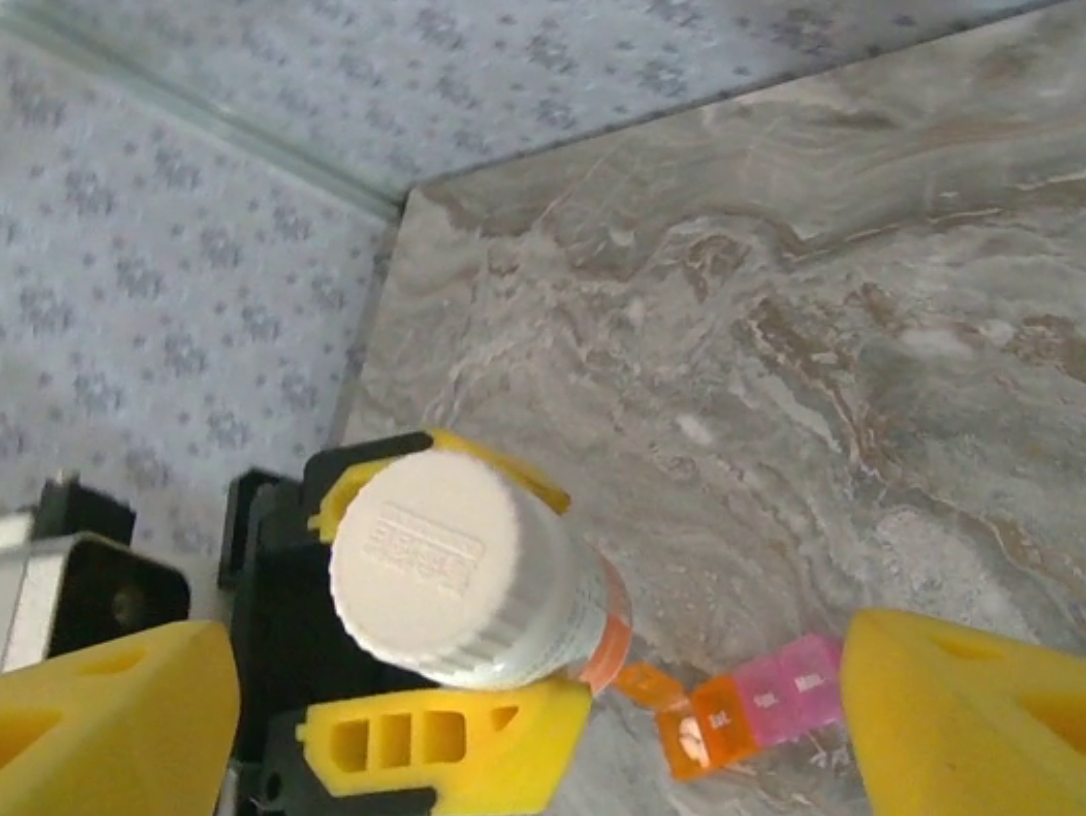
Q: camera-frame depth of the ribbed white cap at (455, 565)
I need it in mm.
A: 149 mm.
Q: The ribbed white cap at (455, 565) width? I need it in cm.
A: 4.8 cm.
